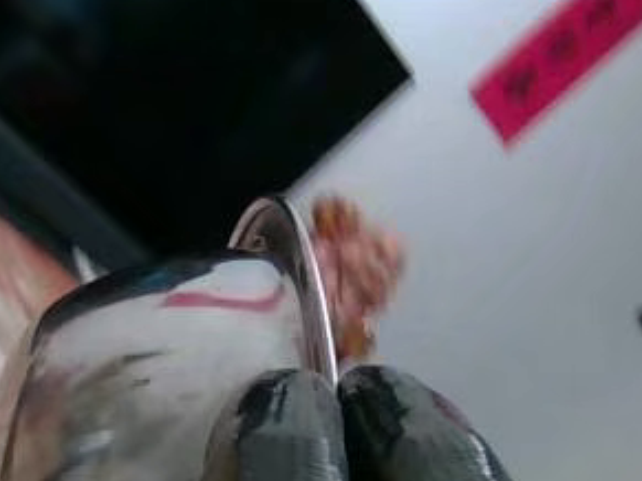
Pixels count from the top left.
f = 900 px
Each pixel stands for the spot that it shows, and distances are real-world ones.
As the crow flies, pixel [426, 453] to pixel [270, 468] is 0.013 m.
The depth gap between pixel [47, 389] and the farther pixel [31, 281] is 0.639 m.
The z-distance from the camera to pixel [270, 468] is 0.067 m.
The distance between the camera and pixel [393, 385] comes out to 0.084 m.
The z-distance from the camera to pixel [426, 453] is 0.072 m.
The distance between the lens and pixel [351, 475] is 0.075 m.
